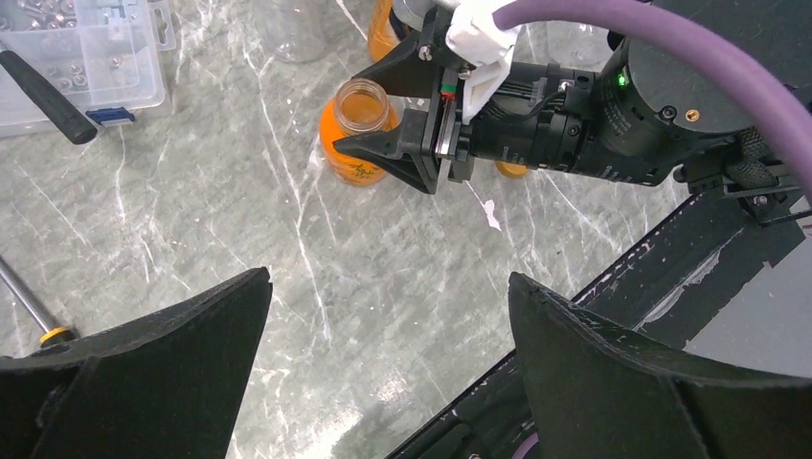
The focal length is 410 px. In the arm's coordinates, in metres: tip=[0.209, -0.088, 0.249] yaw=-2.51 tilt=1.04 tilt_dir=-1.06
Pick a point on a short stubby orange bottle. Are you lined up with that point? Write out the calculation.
Short stubby orange bottle: pixel (359, 112)
Where the gripper would land, going straight down: (348, 287)
Offset right in the image ≈ -0.002 m
Offset up in the image ≈ 0.122 m
Image right, in the arm's axes = (cos(yaw), sin(yaw)) = (cos(-2.51), sin(-2.51)) = (-0.807, -0.590)
Image up, in the arm's axes = (-sin(yaw), cos(yaw)) = (0.590, -0.807)
Move = offset right × image right + offset up × image up = -0.002 × (-0.807, -0.590) + 0.122 × (0.590, -0.807) = (0.074, -0.097) m
New position = tip + move = (0.209, -0.088) + (0.074, -0.097) = (0.283, -0.185) m
Length of the move = √(0.074² + (-0.097)²) = 0.122 m
Lined up (within 0.02 m)? 0.122 ≥ 0.02, so no
